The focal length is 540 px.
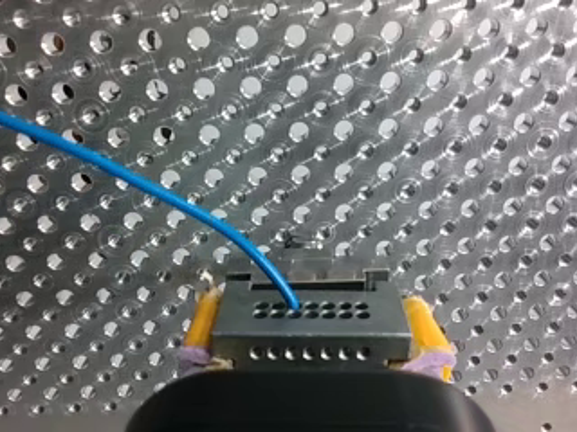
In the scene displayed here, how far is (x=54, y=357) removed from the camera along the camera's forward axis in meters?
0.289

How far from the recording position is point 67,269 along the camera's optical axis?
269 mm

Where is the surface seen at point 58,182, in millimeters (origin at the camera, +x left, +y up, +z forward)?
(105, 15, 253)

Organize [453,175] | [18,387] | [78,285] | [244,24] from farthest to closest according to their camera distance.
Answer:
[18,387], [78,285], [453,175], [244,24]

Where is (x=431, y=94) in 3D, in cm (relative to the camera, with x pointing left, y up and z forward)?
(-6.3, 5.3, 23.7)

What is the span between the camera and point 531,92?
237 mm

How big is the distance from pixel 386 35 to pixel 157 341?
0.617ft

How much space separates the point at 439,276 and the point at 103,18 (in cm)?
19.2

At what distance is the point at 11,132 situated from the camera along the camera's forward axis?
0.801 feet

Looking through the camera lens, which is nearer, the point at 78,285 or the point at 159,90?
the point at 159,90

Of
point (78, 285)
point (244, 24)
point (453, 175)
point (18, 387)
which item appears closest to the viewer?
point (244, 24)

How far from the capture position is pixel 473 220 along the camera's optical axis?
0.260 metres

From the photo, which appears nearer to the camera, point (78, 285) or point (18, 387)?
point (78, 285)

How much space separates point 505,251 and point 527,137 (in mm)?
57

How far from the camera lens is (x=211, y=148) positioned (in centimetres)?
24.7

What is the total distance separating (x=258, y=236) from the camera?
0.865ft

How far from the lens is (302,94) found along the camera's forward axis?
0.779 feet

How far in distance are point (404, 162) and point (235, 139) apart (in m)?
0.078

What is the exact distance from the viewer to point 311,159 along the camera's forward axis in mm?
248

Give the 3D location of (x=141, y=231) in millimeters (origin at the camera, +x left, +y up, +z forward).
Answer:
(70, -7, 262)

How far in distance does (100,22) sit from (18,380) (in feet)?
0.633

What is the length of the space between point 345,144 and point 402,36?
51mm

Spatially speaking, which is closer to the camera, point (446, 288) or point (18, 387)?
point (446, 288)
